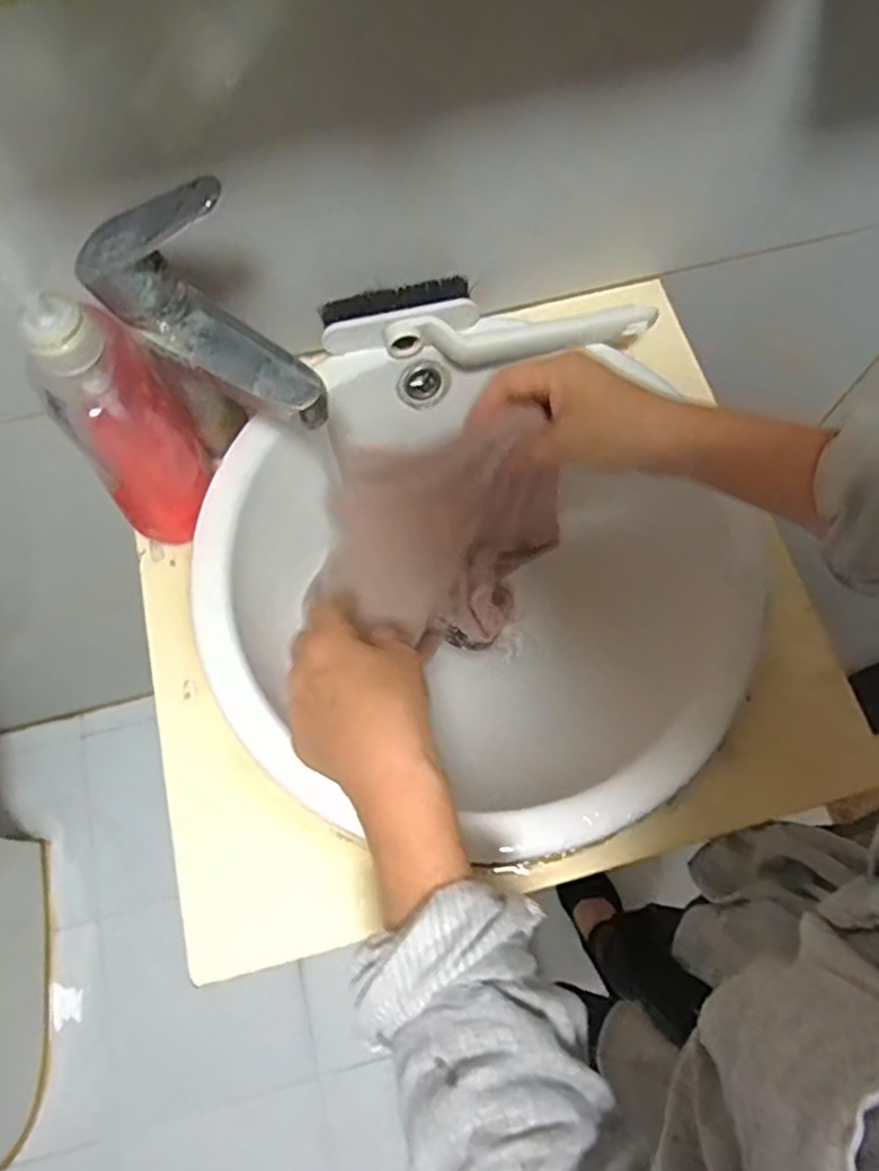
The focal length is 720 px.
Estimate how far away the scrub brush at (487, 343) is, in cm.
52.1
